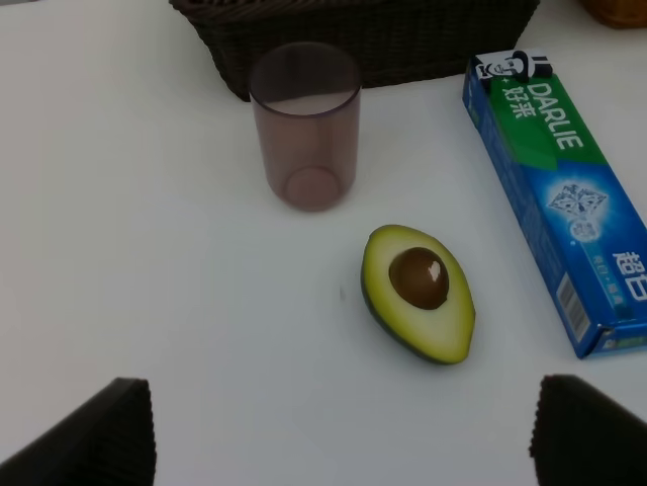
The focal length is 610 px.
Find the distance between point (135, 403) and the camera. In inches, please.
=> Close to 4.3in.
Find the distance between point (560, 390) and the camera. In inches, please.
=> Close to 4.4in.
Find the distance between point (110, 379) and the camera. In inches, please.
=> Close to 14.1in.
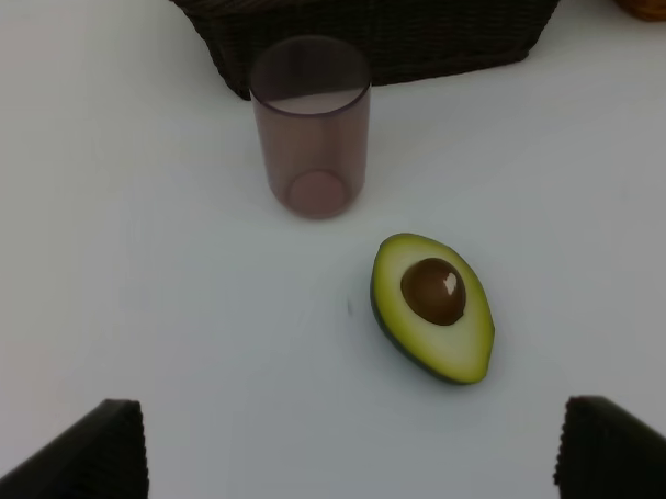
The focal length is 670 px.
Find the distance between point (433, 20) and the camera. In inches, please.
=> Close to 18.7in.
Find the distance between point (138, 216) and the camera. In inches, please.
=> Close to 17.6in.
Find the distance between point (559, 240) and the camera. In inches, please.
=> Close to 17.3in.
